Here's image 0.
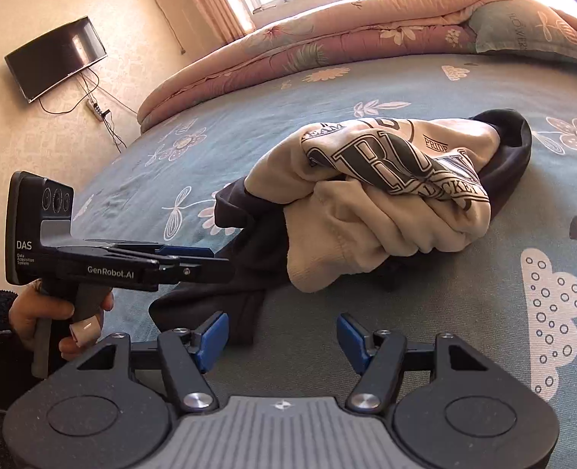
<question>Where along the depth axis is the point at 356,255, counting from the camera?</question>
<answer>0.195 m</answer>
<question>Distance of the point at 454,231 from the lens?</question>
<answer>0.177 m</answer>
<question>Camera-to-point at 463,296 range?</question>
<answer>0.192 m</answer>
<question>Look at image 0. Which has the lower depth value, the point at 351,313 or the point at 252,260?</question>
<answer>the point at 351,313</answer>
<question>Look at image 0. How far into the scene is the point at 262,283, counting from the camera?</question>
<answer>0.264 m</answer>
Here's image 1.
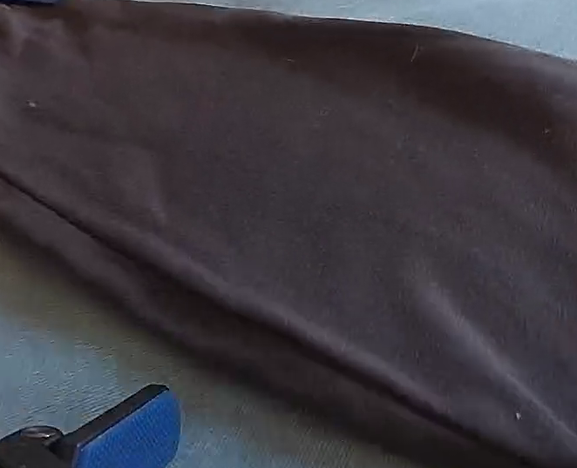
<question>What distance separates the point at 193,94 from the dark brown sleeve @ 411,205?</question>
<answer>0.106 m</answer>
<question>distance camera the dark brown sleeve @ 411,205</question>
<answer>0.192 m</answer>
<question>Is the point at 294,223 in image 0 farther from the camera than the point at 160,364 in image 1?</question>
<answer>yes</answer>
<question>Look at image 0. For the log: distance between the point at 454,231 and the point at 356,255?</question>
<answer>0.074 m</answer>
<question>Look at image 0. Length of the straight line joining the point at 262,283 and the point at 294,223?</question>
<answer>0.072 m</answer>
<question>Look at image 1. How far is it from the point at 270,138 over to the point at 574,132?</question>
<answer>0.104 m</answer>
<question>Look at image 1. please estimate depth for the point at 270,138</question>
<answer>0.225 m</answer>
